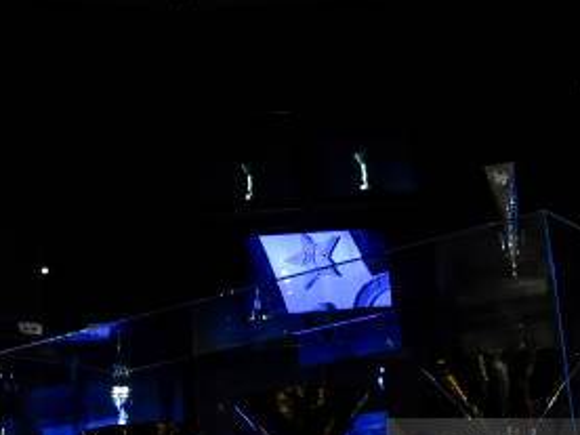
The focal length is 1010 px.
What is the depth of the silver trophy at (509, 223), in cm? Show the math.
Endpoints: (492, 164), (515, 276)
Physical span: about 21.5 cm
Span in the image = sqrt((515 - 492)^2 + (276 - 164)^2) = 114 px
Depth = focal length * physical span / span in the image = 1010 * 21.5 / 114 = 190.5 cm
